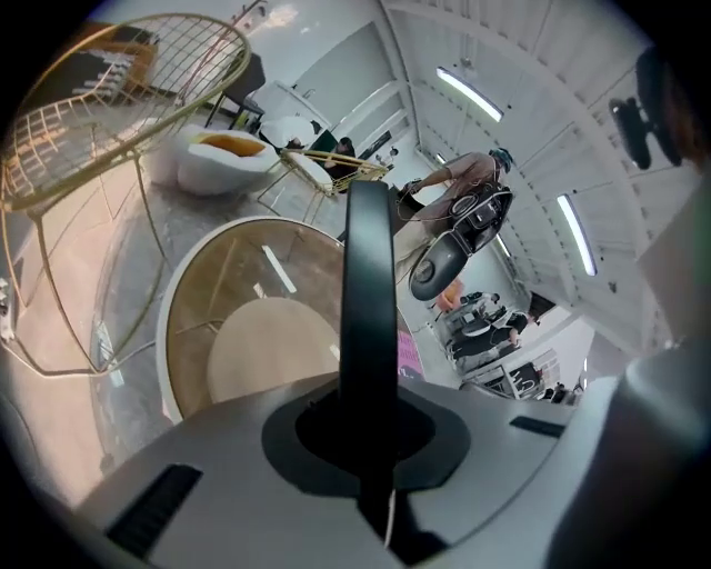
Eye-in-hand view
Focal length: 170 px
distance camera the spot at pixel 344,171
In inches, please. I'd estimate 81.5 in.
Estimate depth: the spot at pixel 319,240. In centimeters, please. Roughly 48.2 cm from the viewpoint.
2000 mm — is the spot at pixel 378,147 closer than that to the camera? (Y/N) N
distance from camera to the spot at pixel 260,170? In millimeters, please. It's roughly 676 mm from the lens.
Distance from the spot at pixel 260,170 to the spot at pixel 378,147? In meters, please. That's roughly 4.773 m.
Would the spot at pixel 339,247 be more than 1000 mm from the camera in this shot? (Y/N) N
